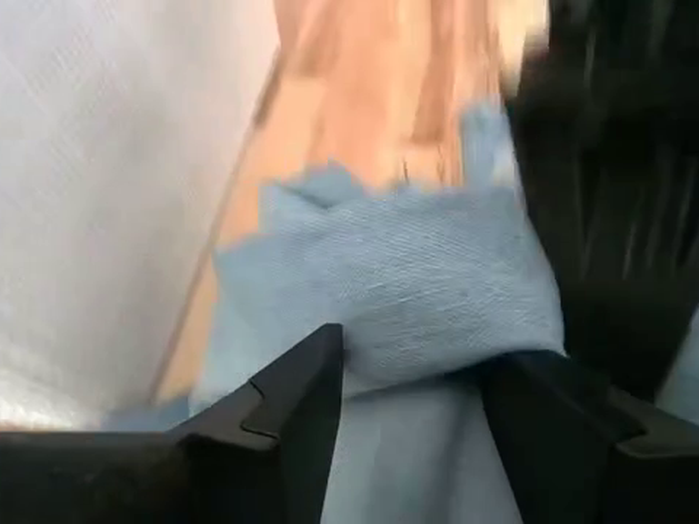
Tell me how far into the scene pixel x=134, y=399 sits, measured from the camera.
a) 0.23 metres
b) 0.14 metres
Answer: a
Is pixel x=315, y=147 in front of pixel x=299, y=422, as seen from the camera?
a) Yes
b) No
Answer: b
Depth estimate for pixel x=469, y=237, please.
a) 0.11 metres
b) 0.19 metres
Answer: a
